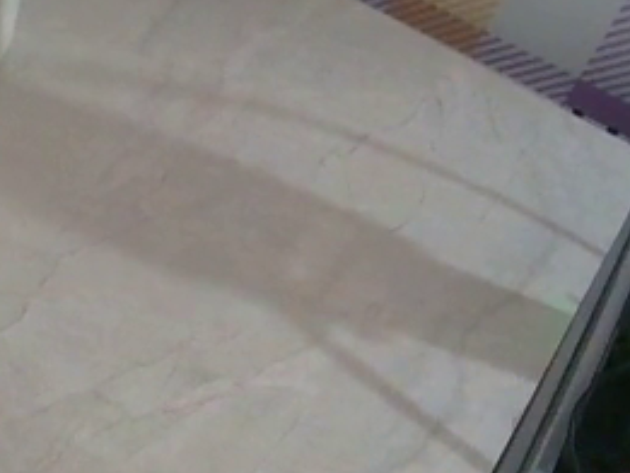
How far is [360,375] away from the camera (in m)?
0.516

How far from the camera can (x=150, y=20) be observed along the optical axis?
69.7 centimetres

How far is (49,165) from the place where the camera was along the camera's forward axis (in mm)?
553

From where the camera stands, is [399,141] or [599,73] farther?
[599,73]

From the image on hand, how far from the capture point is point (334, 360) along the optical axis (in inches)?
20.37

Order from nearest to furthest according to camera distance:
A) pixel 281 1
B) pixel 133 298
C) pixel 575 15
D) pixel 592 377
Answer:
pixel 133 298 → pixel 592 377 → pixel 281 1 → pixel 575 15

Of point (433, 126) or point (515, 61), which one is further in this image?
point (515, 61)

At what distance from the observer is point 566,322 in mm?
598

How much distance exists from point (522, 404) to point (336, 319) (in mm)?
109

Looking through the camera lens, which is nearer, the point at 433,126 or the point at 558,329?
the point at 558,329

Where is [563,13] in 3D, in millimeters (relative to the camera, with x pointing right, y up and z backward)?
(200, 183, -825)

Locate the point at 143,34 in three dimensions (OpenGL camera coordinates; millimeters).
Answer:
(-124, 146, -679)

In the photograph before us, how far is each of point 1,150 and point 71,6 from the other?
0.577 ft

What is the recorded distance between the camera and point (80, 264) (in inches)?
19.95

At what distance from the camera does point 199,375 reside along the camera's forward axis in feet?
1.576

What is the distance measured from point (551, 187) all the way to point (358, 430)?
0.283 meters

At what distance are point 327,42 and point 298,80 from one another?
0.066m

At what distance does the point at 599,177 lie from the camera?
0.722 m

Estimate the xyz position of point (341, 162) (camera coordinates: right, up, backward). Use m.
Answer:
(0.016, 0.049, -0.641)

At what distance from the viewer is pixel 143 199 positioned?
55.9 cm

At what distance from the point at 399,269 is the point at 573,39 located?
1.142 feet

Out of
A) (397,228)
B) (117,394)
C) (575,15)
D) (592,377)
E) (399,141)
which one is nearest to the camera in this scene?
(117,394)

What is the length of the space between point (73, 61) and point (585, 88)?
44.5cm
